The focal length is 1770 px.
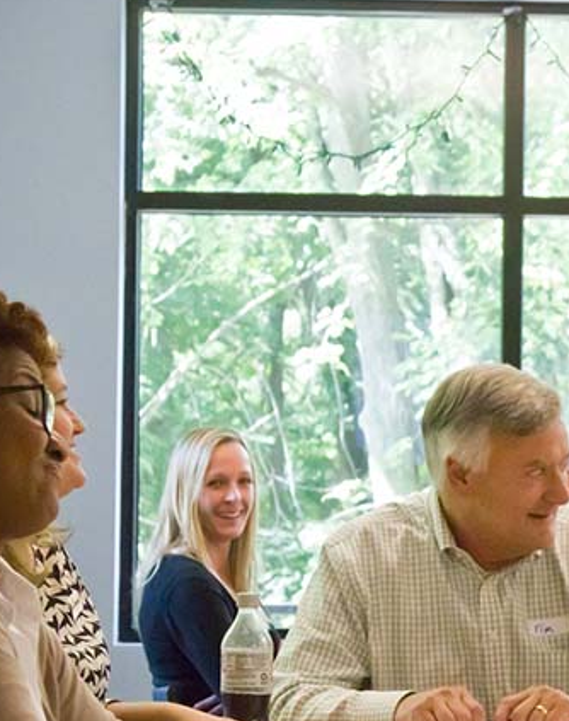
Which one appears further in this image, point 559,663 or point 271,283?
point 271,283

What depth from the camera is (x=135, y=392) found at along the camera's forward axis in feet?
20.4

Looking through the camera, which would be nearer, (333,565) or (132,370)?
(333,565)

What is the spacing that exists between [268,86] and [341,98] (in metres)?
0.26

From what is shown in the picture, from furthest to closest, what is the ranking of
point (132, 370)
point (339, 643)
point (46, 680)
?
point (132, 370)
point (339, 643)
point (46, 680)

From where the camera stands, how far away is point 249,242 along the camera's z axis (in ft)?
20.6

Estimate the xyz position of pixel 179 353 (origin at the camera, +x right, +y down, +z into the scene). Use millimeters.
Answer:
(-370, -23, 6279)

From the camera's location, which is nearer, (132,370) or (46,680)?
(46,680)

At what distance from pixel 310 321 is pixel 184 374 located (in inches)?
19.1

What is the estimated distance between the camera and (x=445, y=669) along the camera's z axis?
9.42 feet

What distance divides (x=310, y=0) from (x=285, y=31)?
5.6 inches

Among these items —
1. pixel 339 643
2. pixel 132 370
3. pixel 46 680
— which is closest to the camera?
pixel 46 680

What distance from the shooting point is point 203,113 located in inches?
248

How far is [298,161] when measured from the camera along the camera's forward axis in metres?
6.29

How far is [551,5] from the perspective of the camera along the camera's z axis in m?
6.27

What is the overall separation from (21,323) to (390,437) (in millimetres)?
4416

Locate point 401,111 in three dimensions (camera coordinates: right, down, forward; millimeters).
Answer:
(415, -882, 6317)

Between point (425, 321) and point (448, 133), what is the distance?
0.67m

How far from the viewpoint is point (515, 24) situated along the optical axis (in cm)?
626

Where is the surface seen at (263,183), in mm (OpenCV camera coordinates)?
(-74, -623, 6274)

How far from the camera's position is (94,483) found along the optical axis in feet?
20.0

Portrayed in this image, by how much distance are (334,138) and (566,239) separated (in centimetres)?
90

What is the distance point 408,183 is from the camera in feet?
20.6
